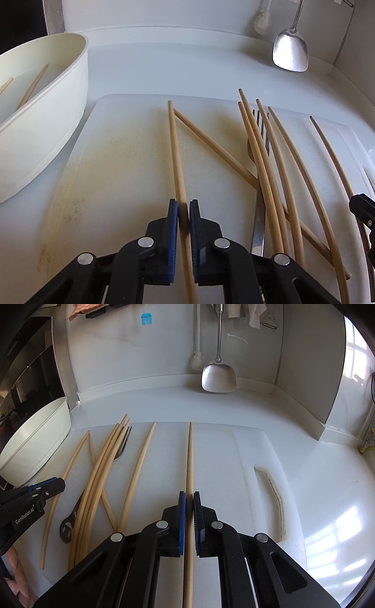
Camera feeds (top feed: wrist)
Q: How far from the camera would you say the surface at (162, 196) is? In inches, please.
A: 5 inches or so.
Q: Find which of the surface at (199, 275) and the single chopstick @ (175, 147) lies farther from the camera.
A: Farther: the single chopstick @ (175, 147)
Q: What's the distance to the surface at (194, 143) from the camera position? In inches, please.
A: The surface at (194, 143) sits about 7 inches away.
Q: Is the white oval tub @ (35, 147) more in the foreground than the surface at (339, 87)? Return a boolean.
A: true
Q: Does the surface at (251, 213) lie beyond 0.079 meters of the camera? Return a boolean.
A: true
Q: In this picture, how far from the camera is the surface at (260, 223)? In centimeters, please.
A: Looks like 13 centimeters.
